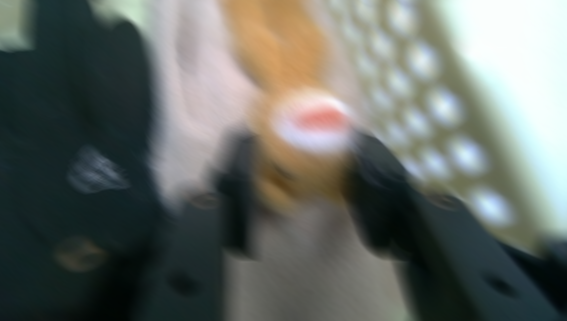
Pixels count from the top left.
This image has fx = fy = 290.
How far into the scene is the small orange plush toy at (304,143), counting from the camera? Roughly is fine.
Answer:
88 mm.
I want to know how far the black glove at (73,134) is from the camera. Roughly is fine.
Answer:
114 mm.
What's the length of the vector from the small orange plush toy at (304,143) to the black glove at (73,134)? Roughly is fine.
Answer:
94 mm.
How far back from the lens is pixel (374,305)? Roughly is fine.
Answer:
103 mm.
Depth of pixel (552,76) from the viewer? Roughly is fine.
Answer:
156 mm.
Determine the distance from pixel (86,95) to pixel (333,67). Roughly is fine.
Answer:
103 mm.
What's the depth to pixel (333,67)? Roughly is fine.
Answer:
122 mm.
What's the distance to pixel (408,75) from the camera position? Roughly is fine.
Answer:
93 mm.
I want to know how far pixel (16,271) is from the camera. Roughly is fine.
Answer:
101 mm.
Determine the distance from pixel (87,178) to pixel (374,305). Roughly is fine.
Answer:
118 mm.
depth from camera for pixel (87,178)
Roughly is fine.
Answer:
112 mm.
